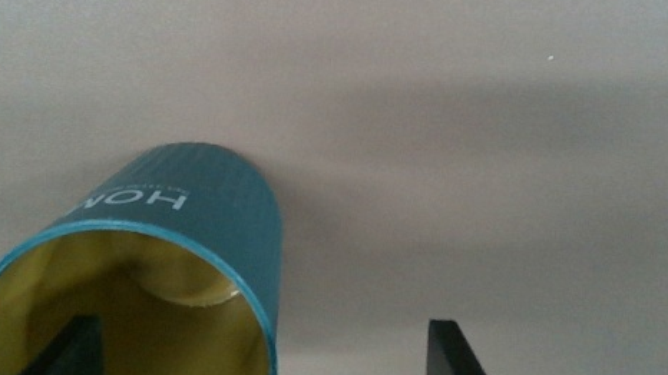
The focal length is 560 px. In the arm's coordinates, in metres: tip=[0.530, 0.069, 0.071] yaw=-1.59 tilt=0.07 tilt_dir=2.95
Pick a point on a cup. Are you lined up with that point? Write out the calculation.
Cup: at (192, 328)
Going straight down, the gripper lands at: (269, 331)
Offset right in the image ≈ -0.036 m
Offset up in the image ≈ -0.033 m
Image right, in the arm's axes = (cos(yaw), sin(yaw)) = (cos(-1.59), sin(-1.59)) = (-0.019, -1.000)
Image up, in the arm's axes = (-sin(yaw), cos(yaw)) = (1.000, -0.019)
Move = offset right × image right + offset up × image up = -0.036 × (-0.019, -1.000) + (-0.033) × (1.000, -0.019) = (-0.032, 0.037) m
Goal = tip + move = (0.530, 0.069) + (-0.032, 0.037) = (0.498, 0.106) m
Length of the move = √((-0.032)² + 0.037²) = 0.049 m
Lined up (within 0.02 m)? 0.049 ≥ 0.02, so no
